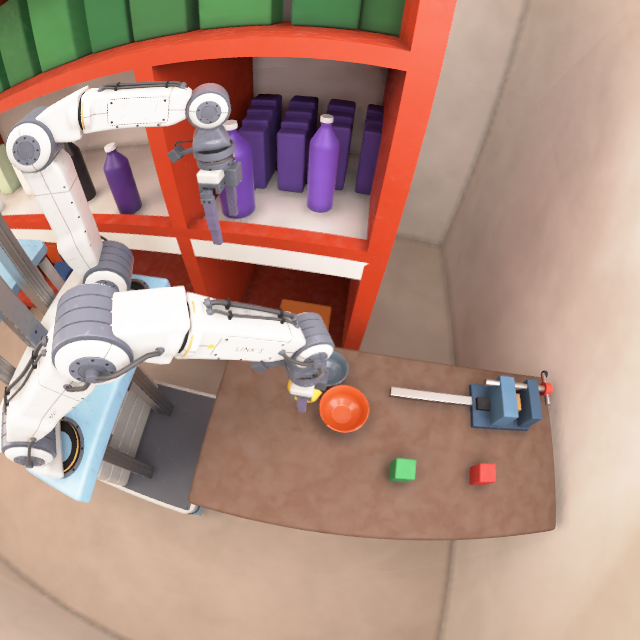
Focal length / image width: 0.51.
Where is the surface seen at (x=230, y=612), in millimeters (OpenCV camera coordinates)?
(-402, 1315, 994)

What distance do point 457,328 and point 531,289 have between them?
78.1 cm

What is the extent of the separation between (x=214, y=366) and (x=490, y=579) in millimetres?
1680

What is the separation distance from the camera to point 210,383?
1646 mm

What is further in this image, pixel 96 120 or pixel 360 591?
pixel 360 591

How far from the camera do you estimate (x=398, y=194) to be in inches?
26.40

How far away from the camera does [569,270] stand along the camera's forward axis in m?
0.859

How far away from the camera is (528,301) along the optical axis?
1112 mm

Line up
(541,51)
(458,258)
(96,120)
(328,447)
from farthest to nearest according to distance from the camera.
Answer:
1. (458,258)
2. (541,51)
3. (328,447)
4. (96,120)

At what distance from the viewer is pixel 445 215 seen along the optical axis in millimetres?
2173

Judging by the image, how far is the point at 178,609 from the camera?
96.2 centimetres

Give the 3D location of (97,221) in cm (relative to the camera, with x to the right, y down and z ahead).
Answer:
(-73.9, -32.7, 86.5)

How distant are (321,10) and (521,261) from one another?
1.201m

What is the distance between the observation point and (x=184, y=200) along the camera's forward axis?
790mm

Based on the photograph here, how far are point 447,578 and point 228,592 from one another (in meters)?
1.028

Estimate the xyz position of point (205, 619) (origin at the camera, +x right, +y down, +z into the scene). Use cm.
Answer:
(-52.0, 135.9, 95.4)

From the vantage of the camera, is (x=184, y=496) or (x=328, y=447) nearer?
(x=328, y=447)

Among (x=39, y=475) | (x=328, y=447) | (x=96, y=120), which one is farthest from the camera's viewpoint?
(x=328, y=447)

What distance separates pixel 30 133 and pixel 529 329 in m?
1.505

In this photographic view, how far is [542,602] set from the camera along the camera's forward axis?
533 millimetres

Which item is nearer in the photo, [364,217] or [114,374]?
[114,374]

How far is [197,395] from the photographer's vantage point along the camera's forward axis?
1377mm

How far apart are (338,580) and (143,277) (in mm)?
1441
